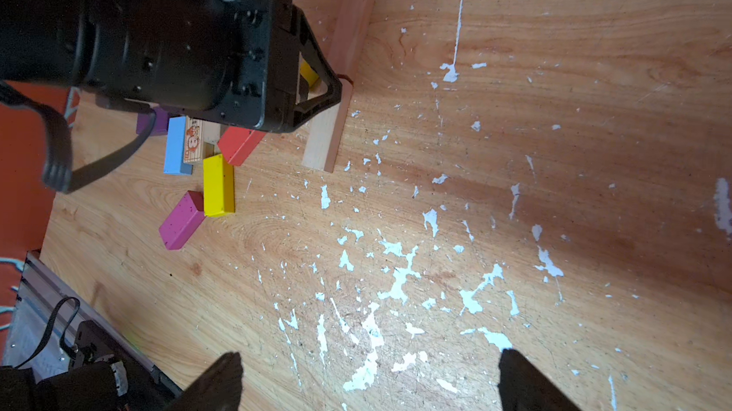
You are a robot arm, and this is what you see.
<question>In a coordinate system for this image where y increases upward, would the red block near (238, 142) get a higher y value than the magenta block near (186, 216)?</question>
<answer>yes</answer>
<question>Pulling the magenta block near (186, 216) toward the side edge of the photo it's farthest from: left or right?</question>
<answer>right</answer>
